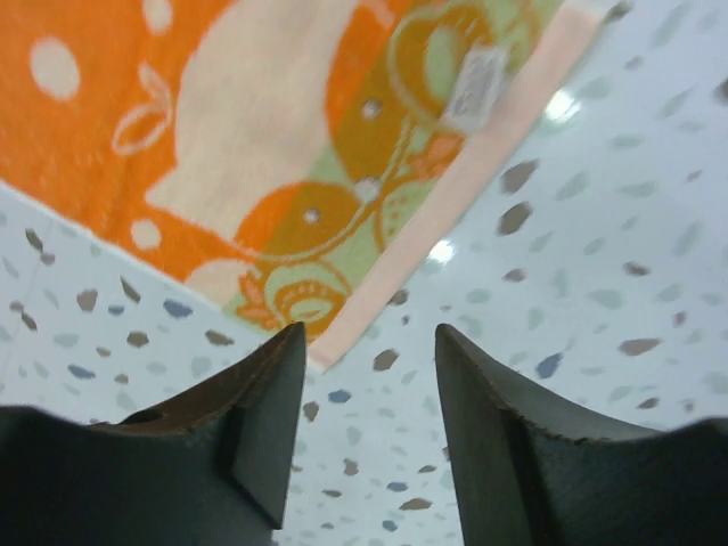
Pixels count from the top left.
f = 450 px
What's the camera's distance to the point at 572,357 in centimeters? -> approximately 27.3 centimetres
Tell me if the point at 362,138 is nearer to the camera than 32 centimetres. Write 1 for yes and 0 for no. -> 1
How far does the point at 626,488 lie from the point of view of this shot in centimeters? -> approximately 4.3 centimetres
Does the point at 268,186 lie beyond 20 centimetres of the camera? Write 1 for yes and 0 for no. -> 1
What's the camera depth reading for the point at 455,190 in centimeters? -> approximately 23.2 centimetres
